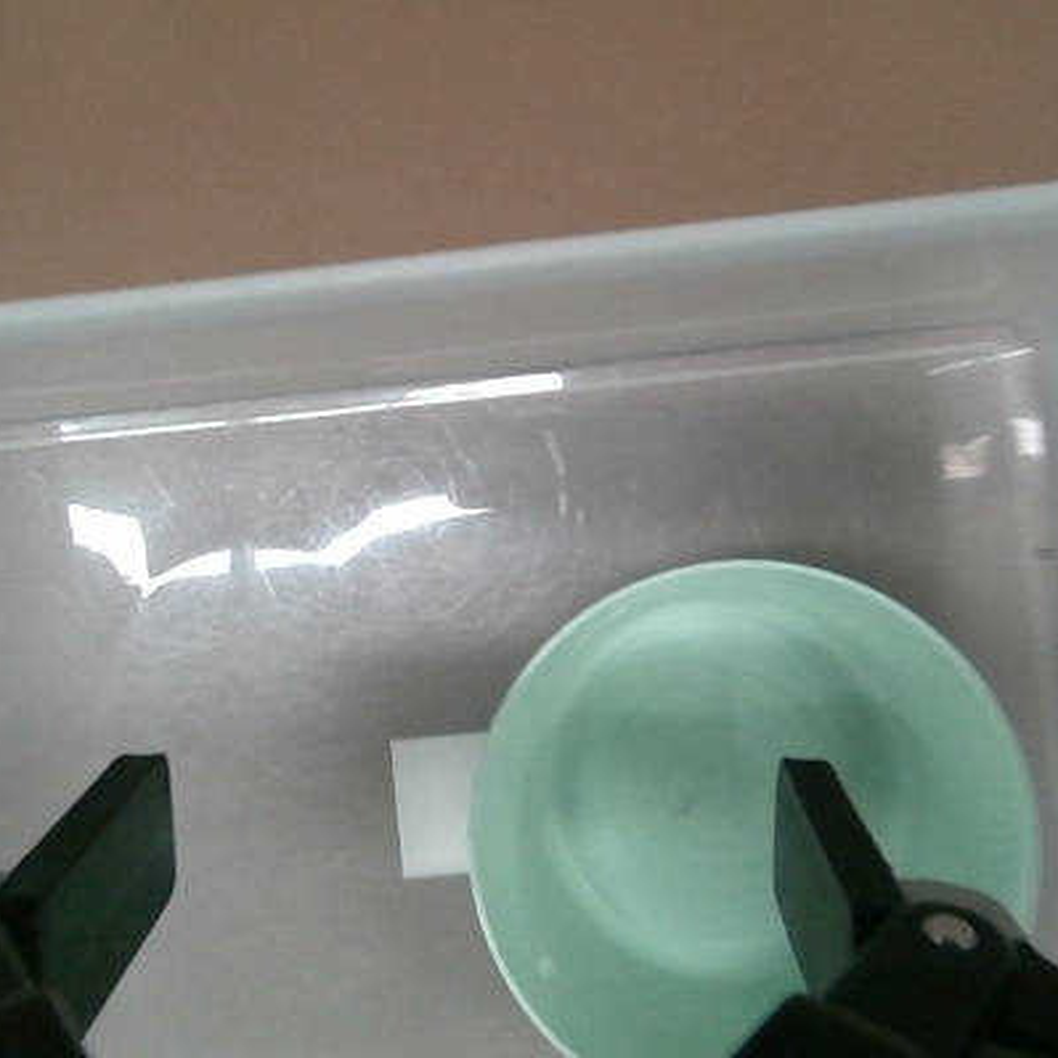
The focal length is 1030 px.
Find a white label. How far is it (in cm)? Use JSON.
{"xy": [438, 804], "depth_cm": 26.7}
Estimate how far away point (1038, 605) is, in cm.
26.1
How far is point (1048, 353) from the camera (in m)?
0.258
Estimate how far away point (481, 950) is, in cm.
26.4
